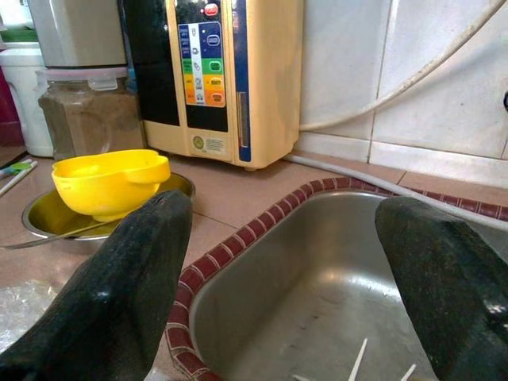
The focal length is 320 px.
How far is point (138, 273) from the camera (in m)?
0.061
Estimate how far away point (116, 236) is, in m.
0.069
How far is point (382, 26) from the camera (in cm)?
41.6
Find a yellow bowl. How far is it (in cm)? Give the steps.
Location: (105, 186)
Edges: (59, 193), (168, 178)
Size in the image = sqrt((168 - 59)^2 + (193 - 178)^2) = 110 px
Physical size: about 10.2 cm
Distance = focal length * physical size / size in the image = 320 * 10.2 / 110 = 29.7 cm
